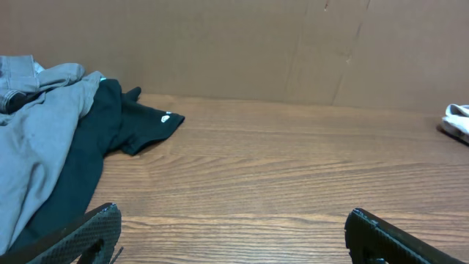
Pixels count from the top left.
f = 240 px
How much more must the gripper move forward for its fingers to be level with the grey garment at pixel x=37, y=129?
Estimated 0.224m.
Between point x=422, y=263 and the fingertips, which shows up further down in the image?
Point x=422, y=263 is further down in the image.
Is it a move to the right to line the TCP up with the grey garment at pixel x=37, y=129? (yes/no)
no
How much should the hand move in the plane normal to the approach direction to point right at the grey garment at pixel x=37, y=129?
The gripper should go 0.275m left and 0.068m down.
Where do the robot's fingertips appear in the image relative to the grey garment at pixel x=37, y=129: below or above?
In the image, the robot's fingertips are below the grey garment at pixel x=37, y=129.
